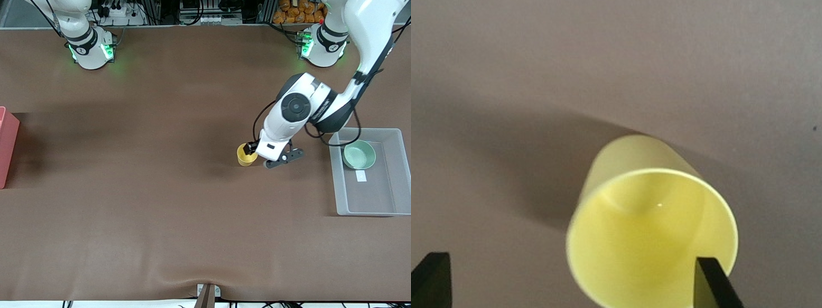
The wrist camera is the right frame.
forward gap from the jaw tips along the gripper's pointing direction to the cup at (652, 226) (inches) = 4
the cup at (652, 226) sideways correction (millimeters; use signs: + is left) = -42
